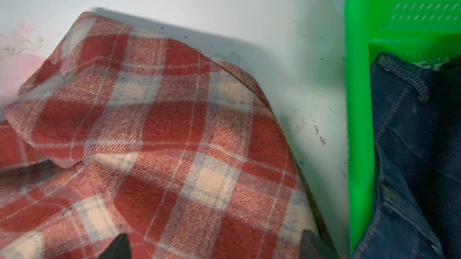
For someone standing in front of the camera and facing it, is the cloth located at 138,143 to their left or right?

right

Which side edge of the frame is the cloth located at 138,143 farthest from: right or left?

right

